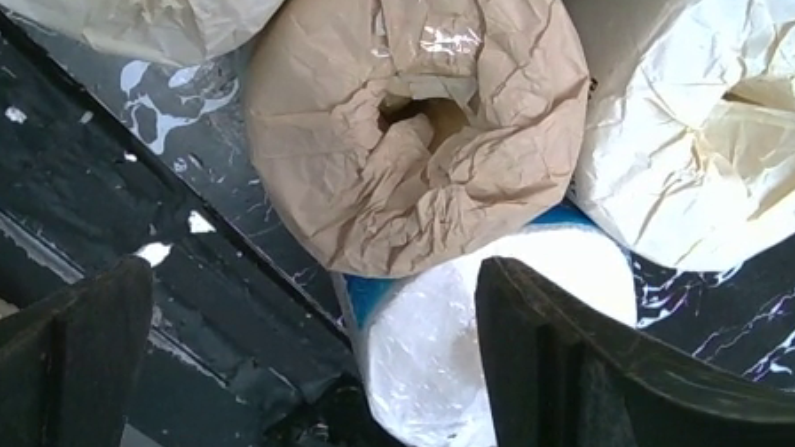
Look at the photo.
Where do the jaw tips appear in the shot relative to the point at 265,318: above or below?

above

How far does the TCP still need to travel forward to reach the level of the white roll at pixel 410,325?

approx. 3.5 cm

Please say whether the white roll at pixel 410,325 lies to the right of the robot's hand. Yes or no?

yes

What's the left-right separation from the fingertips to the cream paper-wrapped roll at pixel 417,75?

right: 2.9 cm

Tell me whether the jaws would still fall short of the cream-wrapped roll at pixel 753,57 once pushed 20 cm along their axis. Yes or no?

no

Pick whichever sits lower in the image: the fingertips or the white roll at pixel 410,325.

the white roll at pixel 410,325

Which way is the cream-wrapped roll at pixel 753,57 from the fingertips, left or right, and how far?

right: 13.4 cm

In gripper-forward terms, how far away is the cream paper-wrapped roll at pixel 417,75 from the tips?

approx. 7.3 cm

